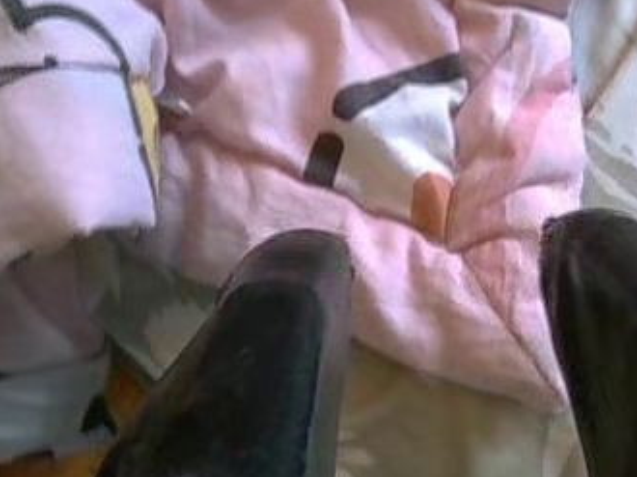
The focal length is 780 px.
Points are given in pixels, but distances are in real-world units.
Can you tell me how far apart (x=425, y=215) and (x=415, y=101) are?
41mm

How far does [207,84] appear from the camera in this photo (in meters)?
0.268

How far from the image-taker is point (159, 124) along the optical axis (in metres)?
0.269

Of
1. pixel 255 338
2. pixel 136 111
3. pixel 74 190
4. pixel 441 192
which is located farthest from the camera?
pixel 441 192

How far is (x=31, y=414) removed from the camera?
0.355 m

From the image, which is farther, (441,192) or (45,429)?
(45,429)

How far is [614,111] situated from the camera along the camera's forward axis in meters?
0.276

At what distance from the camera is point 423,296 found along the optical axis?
0.253 metres

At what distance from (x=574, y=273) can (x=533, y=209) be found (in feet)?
0.564

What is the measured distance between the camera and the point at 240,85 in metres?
0.269

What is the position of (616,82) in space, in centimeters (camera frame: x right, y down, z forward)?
(11.3, -5.9, 27.9)

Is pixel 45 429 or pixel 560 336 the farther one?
pixel 45 429

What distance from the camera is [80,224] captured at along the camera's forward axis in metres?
0.204

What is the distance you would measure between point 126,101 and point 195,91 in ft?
0.154

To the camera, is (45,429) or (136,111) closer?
(136,111)

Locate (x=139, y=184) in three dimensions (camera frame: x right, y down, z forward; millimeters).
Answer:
(-49, -15, 222)

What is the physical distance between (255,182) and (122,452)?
20.4cm

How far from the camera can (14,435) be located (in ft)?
1.183

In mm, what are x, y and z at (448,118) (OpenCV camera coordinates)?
(46, -42, 269)

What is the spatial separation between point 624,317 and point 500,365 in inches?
7.10

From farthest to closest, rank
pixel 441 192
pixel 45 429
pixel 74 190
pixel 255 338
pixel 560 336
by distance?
pixel 45 429
pixel 441 192
pixel 74 190
pixel 560 336
pixel 255 338

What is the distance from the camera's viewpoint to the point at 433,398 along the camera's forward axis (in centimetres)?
26.6

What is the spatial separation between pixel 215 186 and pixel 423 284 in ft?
0.256
